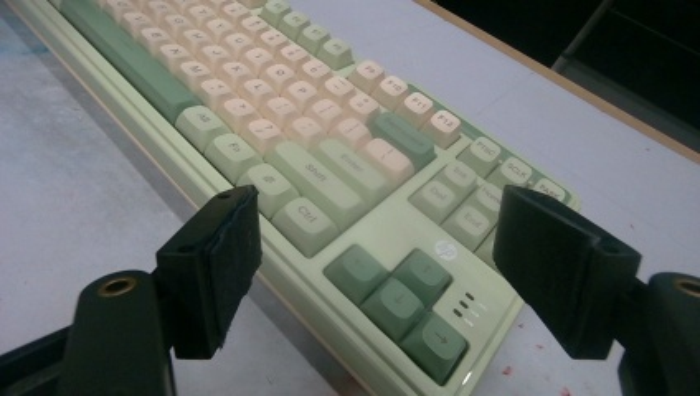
### Guess how far the Ctrl key at <302, 223> is from the lens. Measure in cm. Format: JSON
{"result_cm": 14.2}

### Determine the physical width of the Ctrl key at <302, 223>. Measure in cm. Format: JSON
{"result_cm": 2.3}

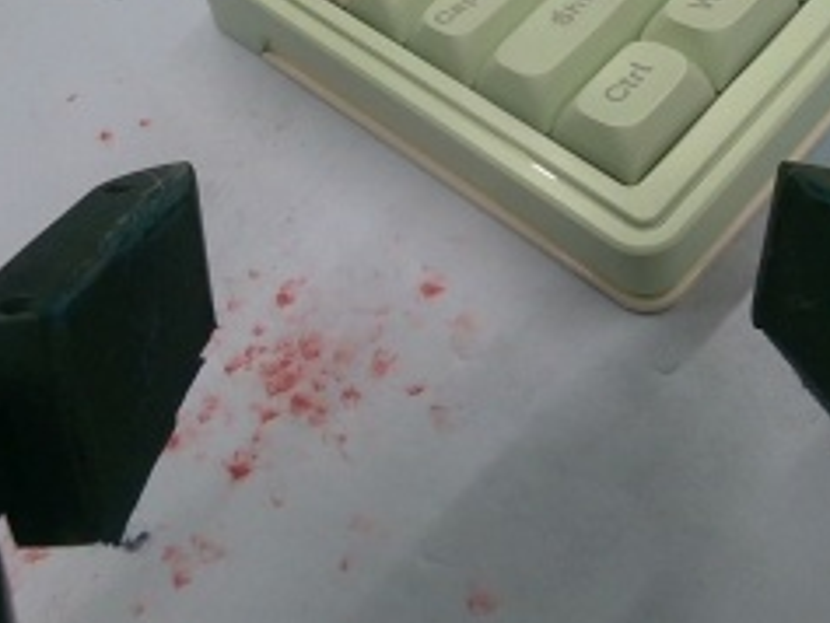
### Guess how far the keyboard is from the lens. Measure in cm. Format: JSON
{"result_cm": 13.2}

